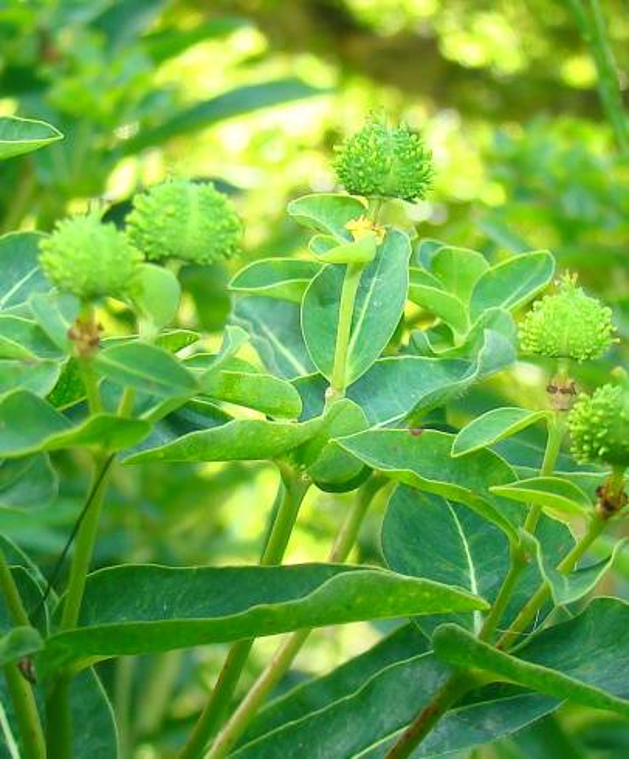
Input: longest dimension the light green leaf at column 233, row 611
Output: 2.8 centimetres
